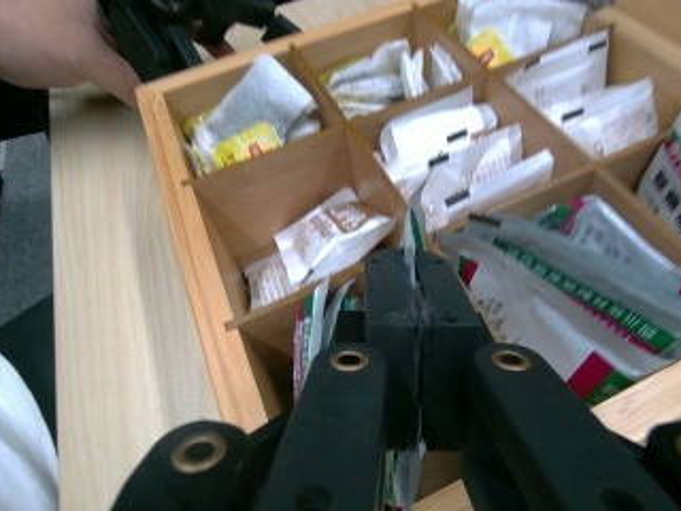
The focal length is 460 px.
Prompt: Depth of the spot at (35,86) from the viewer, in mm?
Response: 313 mm

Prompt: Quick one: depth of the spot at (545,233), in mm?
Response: 143 mm

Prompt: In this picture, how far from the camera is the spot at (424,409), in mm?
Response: 81 mm

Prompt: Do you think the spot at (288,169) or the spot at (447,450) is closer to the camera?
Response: The spot at (447,450)

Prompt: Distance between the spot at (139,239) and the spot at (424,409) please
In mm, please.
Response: 233 mm

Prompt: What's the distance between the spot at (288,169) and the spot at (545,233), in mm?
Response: 109 mm

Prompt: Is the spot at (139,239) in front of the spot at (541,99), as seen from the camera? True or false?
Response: False

